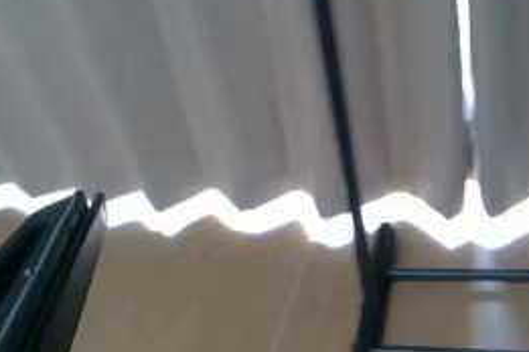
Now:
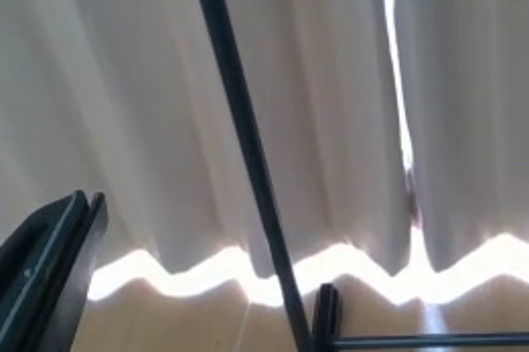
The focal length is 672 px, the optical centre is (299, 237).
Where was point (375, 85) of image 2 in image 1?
[443, 34]
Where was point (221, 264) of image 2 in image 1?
[287, 204]
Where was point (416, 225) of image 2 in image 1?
[472, 178]
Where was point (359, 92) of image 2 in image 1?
[428, 39]
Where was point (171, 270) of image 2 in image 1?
[241, 206]
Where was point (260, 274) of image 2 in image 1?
[323, 214]
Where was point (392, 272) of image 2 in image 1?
[447, 216]
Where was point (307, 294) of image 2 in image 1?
[366, 233]
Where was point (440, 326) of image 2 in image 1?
[491, 262]
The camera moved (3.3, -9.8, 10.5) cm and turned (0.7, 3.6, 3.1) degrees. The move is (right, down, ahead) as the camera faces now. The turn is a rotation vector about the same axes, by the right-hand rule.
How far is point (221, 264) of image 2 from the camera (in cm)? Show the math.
Same point in image 1: (287, 204)
Lens distortion: small
Corrected for the turn = (287, 204) rotated by (-0.7, -3.6, -3.1) degrees = (243, 214)
Shift in y = 214 − 264 = -50 px
Pixels from centre = 214 − 237 = -23 px
Depth = (focal length × move down − pixels from centre × move ahead) / shift = (672 × (-9.8) − (-23) × 10.5) / (-50) = (-6585.6 − (-241.5)) / (-50) = -6344.1 / (-50) = 126.9 cm
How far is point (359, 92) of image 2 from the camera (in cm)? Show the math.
Same point in image 1: (428, 39)
Lens distortion: small
Corrected for the turn = (428, 39) rotated by (-0.7, -3.6, -3.1) degrees = (374, 44)
Shift in y = 44 − 92 = -48 px
Pixels from centre = 44 − 237 = -193 px
Depth = (focal length × move down − pixels from centre × move ahead) / shift = (672 × (-9.8) − (-193) × 10.5) / (-48) = (-6585.6 − (-2026.5)) / (-48) = -4559.1 / (-48) = 95.0 cm
